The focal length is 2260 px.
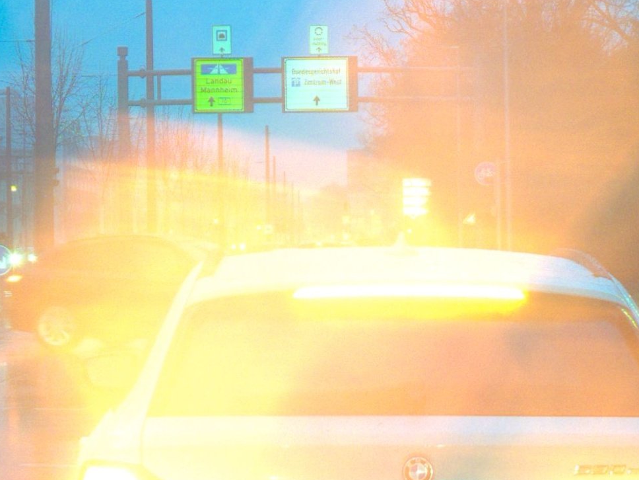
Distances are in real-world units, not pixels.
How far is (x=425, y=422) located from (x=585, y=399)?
37cm

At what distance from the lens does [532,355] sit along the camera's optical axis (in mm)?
5161

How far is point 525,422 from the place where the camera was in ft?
17.0

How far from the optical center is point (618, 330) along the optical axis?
5.14m

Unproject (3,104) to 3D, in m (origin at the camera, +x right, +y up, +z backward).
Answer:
(-6.34, 2.69, -45.56)

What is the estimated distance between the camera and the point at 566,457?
518 cm

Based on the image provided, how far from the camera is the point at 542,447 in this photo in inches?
204

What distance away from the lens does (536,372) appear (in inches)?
206

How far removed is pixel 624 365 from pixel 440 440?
0.47 meters

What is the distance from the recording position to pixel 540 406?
204 inches

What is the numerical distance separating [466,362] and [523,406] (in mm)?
165

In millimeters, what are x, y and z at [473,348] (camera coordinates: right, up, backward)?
(356, -250, -5225)

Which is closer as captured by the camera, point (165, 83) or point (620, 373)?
point (620, 373)

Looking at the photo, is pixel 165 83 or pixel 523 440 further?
pixel 165 83

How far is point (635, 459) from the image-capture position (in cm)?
519

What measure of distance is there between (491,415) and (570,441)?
200mm

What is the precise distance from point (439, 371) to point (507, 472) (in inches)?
11.0

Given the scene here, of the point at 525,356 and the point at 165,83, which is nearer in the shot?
the point at 525,356

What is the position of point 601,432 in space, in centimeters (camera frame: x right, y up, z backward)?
(65, -44, -517)

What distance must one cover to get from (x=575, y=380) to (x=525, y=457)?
0.68ft

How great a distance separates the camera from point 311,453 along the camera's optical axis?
5.20m
